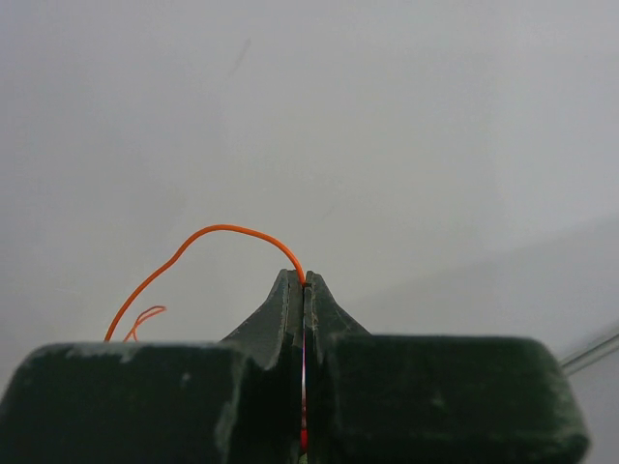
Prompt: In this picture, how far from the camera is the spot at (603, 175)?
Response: Relative to the camera, the spot at (603, 175) sits at a depth of 40.6 centimetres.

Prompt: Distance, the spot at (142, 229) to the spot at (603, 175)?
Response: The segment joining the spot at (142, 229) and the spot at (603, 175) has a length of 46.6 centimetres.

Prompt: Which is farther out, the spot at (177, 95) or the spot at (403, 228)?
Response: Seen from the camera, of the spot at (177, 95) and the spot at (403, 228) the further one is the spot at (403, 228).

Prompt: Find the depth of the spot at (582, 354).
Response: The distance between the camera and the spot at (582, 354) comes out to 84.3 centimetres.

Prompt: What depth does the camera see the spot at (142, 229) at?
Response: The spot at (142, 229) lies at roughly 29.9 centimetres from the camera.

